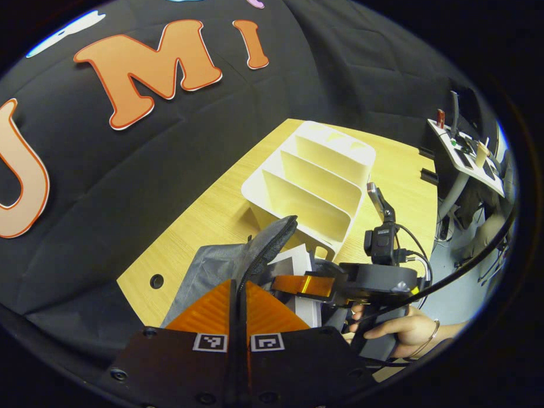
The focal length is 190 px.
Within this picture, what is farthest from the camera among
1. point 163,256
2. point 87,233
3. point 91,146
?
point 163,256

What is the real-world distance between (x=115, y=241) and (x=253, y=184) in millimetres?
474

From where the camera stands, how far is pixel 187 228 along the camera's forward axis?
0.586 metres

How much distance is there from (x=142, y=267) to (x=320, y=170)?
0.661 meters

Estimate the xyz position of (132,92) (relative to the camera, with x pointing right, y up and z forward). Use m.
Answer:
(-0.304, 0.308, 0.274)

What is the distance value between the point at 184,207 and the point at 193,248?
7.34 inches

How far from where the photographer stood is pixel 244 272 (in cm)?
13.0

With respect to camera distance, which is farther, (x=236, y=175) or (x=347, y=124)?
(x=347, y=124)

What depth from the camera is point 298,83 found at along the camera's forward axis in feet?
2.493

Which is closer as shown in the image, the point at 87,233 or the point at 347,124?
the point at 87,233

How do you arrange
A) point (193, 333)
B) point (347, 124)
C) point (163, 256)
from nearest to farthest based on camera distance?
point (193, 333), point (163, 256), point (347, 124)

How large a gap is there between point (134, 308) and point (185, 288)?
0.818 feet

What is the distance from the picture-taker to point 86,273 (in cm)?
34.0

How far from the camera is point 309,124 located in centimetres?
53.6

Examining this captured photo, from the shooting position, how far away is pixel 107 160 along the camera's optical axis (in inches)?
12.34

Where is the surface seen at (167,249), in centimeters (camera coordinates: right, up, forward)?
(-34.3, -17.7, 54.3)

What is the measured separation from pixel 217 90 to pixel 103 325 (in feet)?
3.742

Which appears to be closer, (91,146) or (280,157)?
(91,146)

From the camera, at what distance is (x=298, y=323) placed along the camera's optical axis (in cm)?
8.2

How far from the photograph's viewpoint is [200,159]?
0.591m

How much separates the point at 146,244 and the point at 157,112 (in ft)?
1.647

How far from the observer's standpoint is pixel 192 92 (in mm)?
429

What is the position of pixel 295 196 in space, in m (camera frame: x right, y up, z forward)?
(0.057, 0.020, 0.449)
